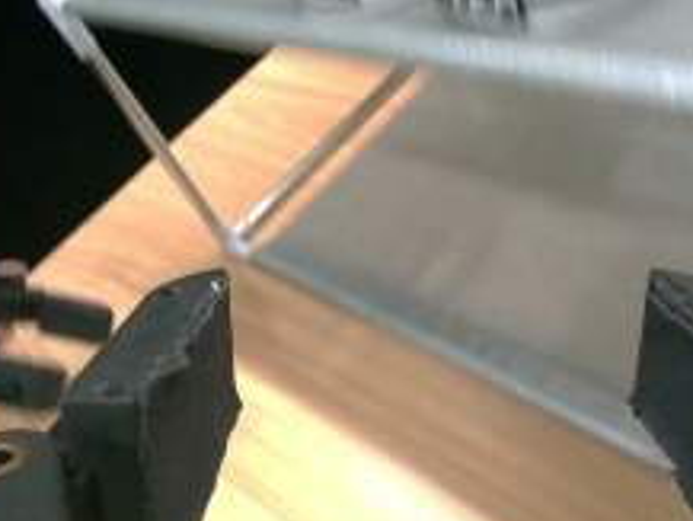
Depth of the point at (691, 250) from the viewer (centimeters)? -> 33.7 cm
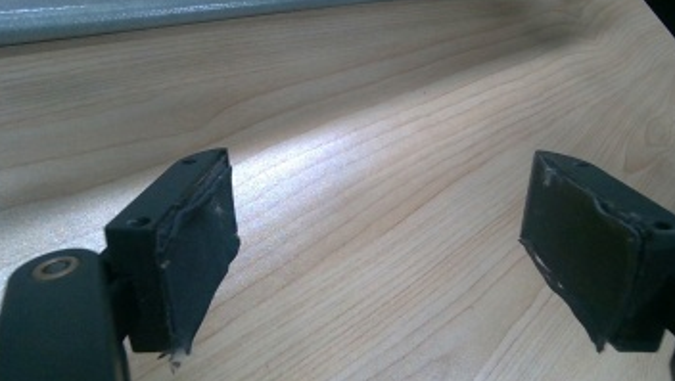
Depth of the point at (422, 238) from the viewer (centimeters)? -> 18.0 cm
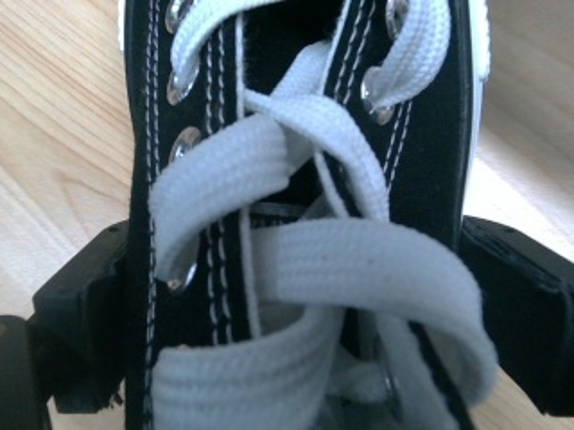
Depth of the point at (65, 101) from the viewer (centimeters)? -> 13.9 cm
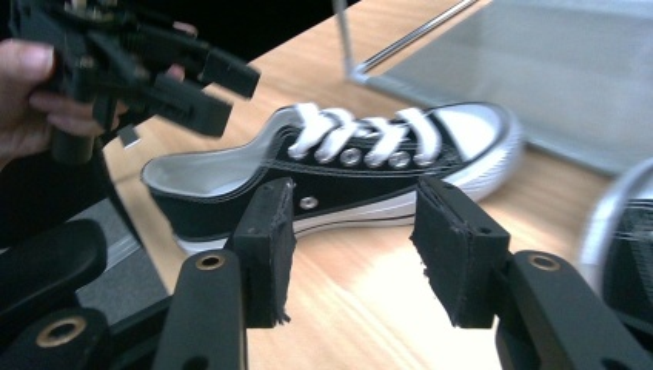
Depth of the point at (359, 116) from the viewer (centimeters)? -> 33.4 cm
